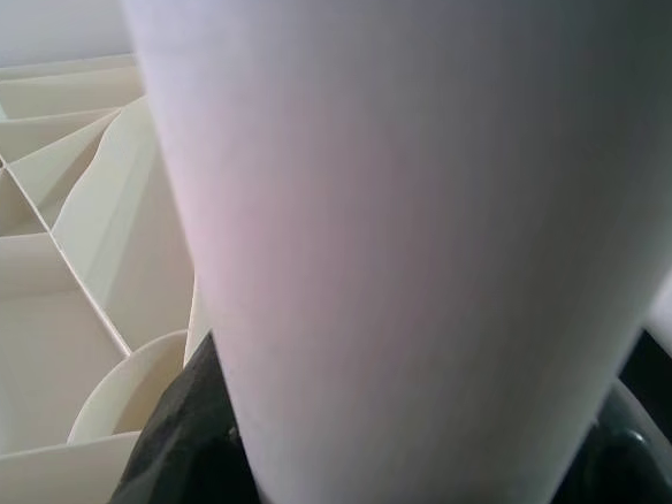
- point 508,208 camera depth: 1.8 in.
- nearer of point 287,2 and point 221,419: Point 287,2.
- point 230,411/point 498,117 farther from lens: Point 230,411.
- larger camera distance point 32,373 or point 532,67: Point 32,373.
- Euclidean point 498,117–point 532,67: 0.2 in.
